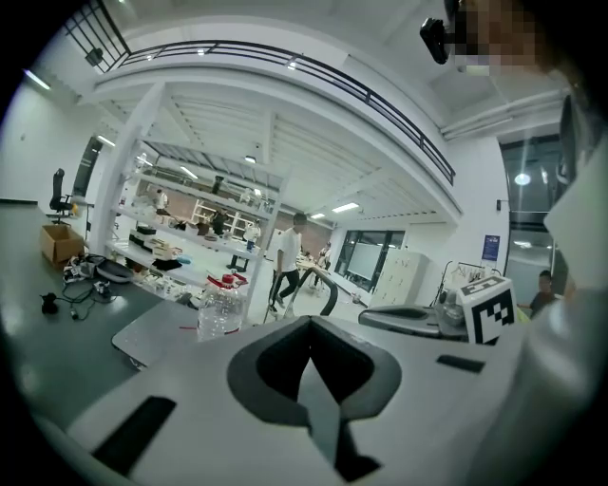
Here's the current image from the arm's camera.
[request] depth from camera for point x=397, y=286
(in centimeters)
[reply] 275.5 centimeters
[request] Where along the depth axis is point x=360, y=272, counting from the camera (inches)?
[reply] 196.0 inches
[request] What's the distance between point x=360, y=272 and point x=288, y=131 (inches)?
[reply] 186.4 inches
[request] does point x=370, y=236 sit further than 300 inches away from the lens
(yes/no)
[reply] no
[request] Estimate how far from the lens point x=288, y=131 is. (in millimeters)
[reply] 1934 millimeters
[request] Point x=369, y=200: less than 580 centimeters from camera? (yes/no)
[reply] yes
